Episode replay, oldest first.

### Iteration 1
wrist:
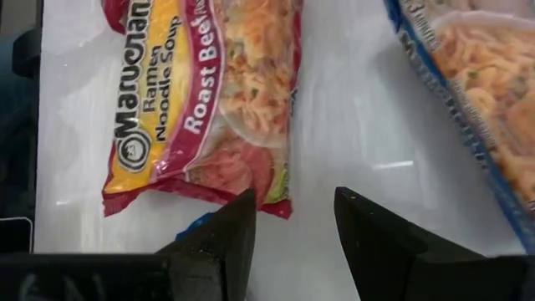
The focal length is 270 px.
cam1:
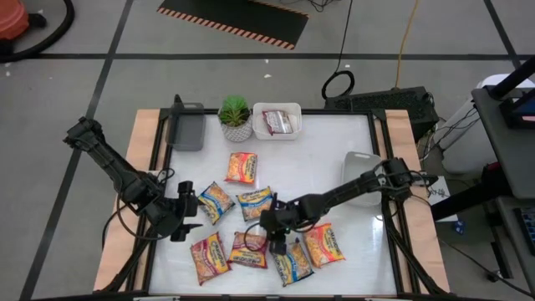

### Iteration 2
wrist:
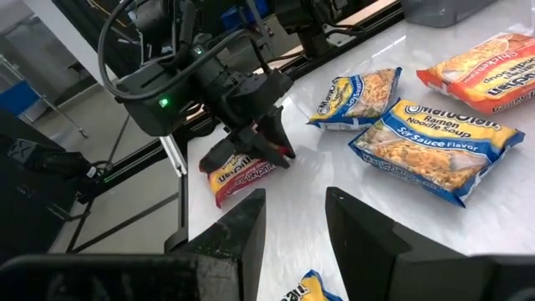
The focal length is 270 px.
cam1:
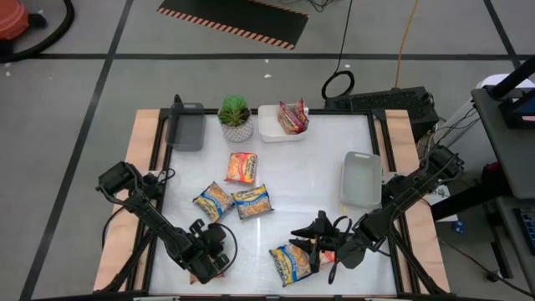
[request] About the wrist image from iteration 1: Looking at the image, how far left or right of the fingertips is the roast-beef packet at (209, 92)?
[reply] Left 38mm

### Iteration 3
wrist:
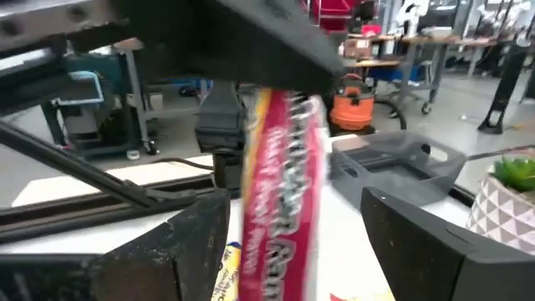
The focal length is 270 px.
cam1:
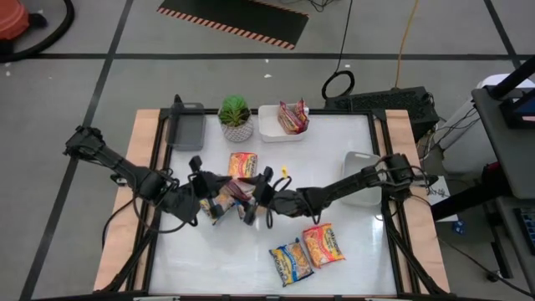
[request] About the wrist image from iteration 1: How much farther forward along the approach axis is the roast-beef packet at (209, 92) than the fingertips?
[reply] 32mm
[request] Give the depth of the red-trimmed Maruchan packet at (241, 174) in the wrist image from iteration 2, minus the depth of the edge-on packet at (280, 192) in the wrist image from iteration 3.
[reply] 292mm
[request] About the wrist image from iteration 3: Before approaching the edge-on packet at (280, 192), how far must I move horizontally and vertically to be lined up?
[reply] Left 6mm, up 8mm
